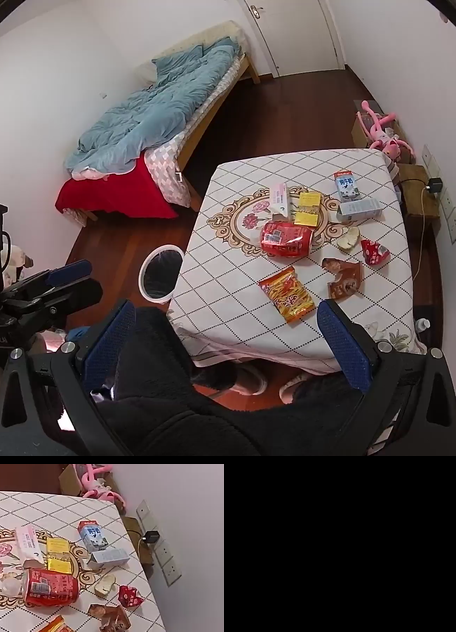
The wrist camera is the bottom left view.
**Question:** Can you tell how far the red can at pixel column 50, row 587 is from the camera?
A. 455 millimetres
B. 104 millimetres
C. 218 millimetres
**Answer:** A.

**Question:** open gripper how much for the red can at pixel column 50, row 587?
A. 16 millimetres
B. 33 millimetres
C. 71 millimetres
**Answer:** C.

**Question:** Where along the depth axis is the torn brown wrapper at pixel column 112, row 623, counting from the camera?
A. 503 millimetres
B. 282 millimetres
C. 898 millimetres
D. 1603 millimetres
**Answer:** A.

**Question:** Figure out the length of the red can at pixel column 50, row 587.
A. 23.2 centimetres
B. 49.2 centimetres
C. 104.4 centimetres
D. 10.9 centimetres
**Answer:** D.

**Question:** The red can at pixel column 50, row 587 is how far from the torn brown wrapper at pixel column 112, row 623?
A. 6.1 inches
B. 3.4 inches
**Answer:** A.

